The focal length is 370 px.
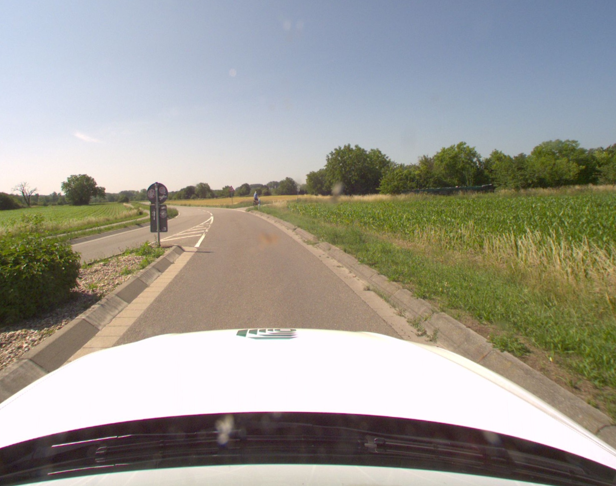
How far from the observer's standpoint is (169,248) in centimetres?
943

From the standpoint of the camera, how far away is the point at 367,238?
1025 cm

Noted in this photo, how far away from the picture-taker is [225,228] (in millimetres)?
16209

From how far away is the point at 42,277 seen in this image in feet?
14.0

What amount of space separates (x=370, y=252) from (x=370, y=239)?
8.44ft

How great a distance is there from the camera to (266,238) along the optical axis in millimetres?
12325

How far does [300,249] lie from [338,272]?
2.77 m

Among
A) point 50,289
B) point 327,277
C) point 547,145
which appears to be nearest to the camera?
point 50,289

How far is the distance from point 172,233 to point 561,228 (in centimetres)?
1359

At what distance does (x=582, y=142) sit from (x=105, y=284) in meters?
77.3

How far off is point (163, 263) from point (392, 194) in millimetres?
45535

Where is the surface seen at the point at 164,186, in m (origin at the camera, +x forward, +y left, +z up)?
(9.60, 3.99, 1.51)

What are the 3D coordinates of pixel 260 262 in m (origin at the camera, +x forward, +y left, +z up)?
(8.13, 1.08, -0.41)

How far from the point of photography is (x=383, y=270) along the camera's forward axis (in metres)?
6.40

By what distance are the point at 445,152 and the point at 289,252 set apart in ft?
217

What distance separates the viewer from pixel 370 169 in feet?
227

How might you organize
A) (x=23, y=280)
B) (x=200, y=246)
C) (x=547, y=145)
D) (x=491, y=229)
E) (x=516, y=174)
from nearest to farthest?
1. (x=23, y=280)
2. (x=200, y=246)
3. (x=491, y=229)
4. (x=516, y=174)
5. (x=547, y=145)

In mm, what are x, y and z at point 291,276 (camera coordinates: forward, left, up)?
(6772, 330, -586)

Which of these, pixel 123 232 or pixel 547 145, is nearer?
pixel 123 232

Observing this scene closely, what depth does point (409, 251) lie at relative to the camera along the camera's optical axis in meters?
8.58

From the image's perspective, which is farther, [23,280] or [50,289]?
[50,289]

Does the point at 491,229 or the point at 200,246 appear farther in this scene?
the point at 491,229

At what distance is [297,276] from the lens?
267 inches
